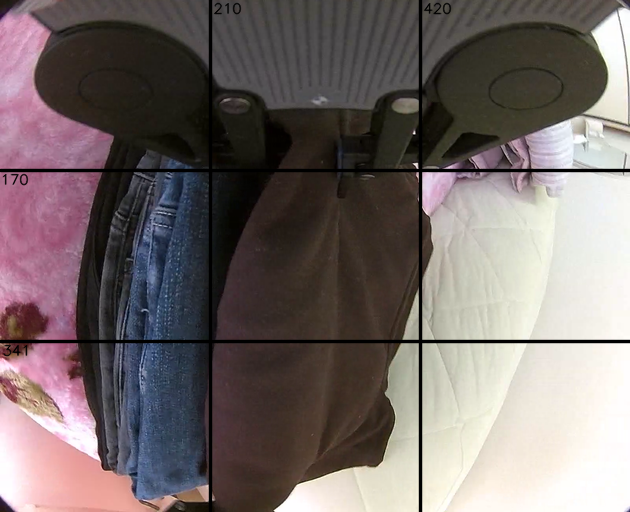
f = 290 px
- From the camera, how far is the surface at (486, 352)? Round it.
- 0.39 m
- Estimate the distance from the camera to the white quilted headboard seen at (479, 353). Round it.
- 0.39 m
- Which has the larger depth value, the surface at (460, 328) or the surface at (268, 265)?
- the surface at (460, 328)
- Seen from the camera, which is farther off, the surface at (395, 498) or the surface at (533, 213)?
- the surface at (533, 213)
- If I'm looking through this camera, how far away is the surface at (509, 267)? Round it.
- 0.45 m
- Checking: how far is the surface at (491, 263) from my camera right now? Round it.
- 0.46 m
